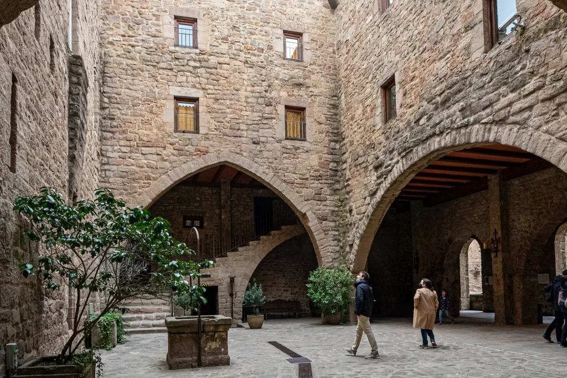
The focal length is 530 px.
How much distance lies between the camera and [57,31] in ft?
21.8

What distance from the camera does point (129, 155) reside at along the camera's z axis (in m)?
11.6

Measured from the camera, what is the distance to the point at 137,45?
12.0 meters

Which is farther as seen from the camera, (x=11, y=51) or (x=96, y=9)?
(x=96, y=9)

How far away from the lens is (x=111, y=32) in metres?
11.8

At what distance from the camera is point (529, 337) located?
907 centimetres

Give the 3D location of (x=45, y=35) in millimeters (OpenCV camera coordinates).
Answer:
(-2670, -1722, 5988)

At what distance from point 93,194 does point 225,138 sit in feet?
10.6

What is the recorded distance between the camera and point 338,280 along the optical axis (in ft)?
39.9

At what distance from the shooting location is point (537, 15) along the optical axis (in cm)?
657

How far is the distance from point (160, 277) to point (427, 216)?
1142cm

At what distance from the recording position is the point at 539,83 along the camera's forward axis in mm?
6488

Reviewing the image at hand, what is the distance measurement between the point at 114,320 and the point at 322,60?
7.90 metres

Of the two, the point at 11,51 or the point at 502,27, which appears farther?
the point at 502,27

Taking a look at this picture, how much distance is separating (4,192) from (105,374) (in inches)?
113

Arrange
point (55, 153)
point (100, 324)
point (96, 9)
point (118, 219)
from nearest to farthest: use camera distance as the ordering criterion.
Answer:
point (118, 219), point (55, 153), point (100, 324), point (96, 9)

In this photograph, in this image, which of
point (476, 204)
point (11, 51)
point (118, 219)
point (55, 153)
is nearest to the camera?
point (11, 51)

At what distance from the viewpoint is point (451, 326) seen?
39.1 feet

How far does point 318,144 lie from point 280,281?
544 cm

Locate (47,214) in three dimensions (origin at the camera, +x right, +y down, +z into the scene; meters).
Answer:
(-2.19, 0.24, 4.95)

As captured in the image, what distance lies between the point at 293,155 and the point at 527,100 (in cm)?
669

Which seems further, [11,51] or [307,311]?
[307,311]

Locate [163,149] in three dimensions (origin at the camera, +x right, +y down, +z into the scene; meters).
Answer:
(-2.68, -0.87, 11.85)
